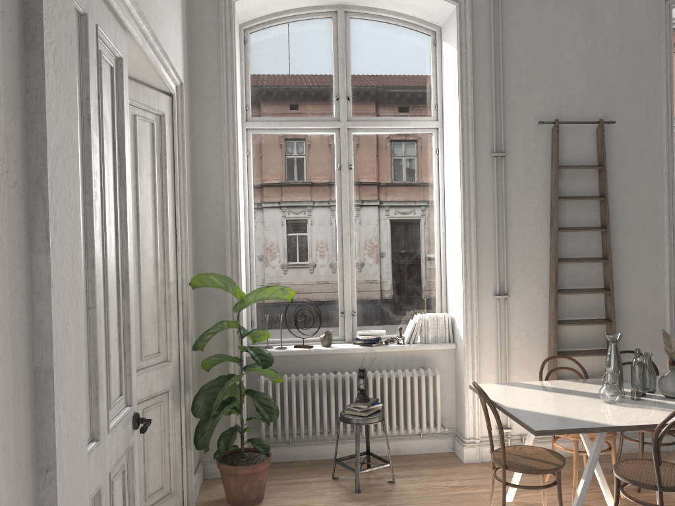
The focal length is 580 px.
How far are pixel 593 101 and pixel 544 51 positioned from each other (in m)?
0.59

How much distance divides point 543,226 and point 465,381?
1.44m

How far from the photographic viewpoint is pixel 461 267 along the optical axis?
4.81 meters

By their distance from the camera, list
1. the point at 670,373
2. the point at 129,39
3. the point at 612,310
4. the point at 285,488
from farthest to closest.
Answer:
the point at 612,310 → the point at 285,488 → the point at 670,373 → the point at 129,39

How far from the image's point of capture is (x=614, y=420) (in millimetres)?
3248

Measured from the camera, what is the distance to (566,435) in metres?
4.04

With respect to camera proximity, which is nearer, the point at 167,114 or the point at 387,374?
the point at 167,114

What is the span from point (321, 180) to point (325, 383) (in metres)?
1.76

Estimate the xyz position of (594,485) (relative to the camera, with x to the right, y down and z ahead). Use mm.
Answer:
(1873, 1663, 4264)

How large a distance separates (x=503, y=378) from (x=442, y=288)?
0.94 metres

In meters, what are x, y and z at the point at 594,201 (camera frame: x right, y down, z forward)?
(2.15, -0.47, 4.88)

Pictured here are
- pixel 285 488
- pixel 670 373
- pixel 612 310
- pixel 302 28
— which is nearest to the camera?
pixel 670 373

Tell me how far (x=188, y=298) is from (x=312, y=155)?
1862 millimetres

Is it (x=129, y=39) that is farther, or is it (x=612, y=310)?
(x=612, y=310)

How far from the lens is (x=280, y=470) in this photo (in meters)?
4.71

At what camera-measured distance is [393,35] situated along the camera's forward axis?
5.23 meters

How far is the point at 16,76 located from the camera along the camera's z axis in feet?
5.06

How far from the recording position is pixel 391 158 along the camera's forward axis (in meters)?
5.23

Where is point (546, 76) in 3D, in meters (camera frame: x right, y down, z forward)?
(1.73, -1.51, 4.84)

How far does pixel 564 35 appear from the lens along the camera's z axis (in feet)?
15.9

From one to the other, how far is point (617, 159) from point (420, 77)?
6.00 ft

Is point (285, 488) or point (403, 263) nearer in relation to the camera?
point (285, 488)

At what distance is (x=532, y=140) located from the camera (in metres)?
4.83
